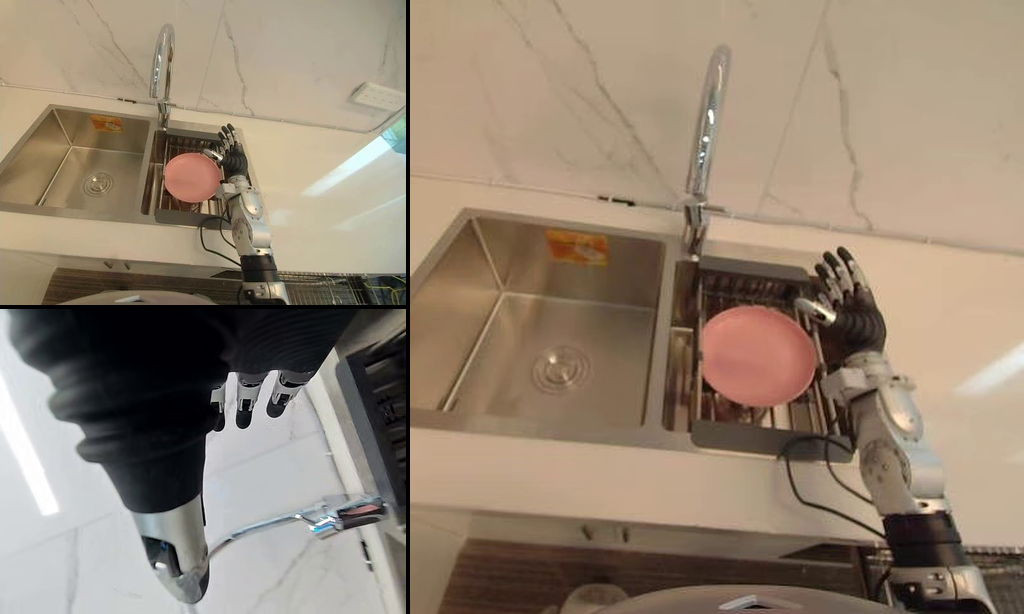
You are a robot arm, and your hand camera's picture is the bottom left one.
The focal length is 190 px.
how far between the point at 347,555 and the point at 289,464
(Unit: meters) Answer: It comes to 0.247 m.
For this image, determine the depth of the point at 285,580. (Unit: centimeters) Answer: The point at 285,580 sits about 45.5 cm away.
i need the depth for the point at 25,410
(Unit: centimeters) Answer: I'd estimate 43.8 cm.
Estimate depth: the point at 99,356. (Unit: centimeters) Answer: That's 4.2 cm.
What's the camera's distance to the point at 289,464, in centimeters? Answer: The camera is 43.6 cm from the point at 289,464.
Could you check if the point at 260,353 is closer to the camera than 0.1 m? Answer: Yes.
